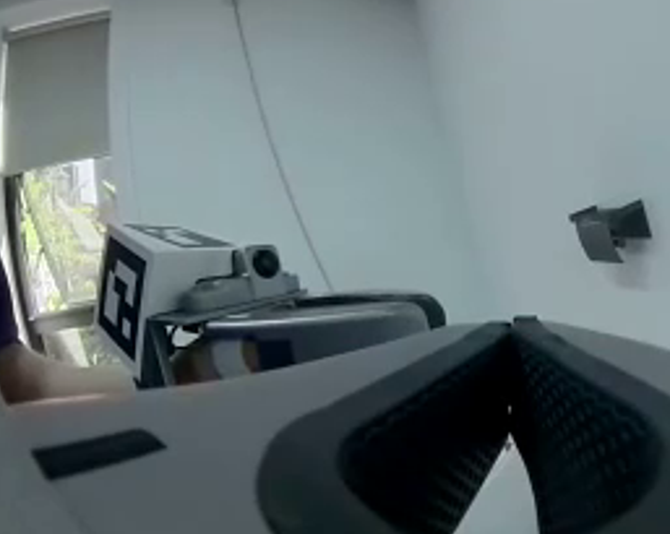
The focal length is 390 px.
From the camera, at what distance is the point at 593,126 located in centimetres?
76.3

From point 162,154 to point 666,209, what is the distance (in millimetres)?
1912

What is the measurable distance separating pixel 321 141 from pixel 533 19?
3.642ft

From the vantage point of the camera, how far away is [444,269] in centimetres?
179.9

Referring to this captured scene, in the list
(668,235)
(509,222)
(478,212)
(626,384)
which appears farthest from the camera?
(478,212)

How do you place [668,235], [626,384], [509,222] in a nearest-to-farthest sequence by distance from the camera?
[626,384]
[668,235]
[509,222]

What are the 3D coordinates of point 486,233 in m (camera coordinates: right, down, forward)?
(0.624, -0.122, 1.614)

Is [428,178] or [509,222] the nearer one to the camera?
[509,222]

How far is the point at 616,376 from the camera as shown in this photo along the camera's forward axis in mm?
73

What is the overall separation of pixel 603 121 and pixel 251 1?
175.5 cm

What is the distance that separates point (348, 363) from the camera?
10.1cm

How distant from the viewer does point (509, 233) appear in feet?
4.602

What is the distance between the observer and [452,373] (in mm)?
94

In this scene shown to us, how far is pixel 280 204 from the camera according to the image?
71.06 inches

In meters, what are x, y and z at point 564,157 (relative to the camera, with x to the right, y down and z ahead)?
(0.612, -0.276, 0.924)

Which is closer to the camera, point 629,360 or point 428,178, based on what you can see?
point 629,360

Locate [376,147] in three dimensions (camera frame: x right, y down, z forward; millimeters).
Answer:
(168, -532, 1768)

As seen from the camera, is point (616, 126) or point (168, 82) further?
point (168, 82)

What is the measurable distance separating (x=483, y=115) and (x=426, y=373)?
4.751ft

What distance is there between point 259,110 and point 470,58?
3.208 feet

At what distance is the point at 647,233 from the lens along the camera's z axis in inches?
27.84

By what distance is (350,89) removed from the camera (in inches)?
68.98

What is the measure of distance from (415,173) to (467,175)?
25.4cm
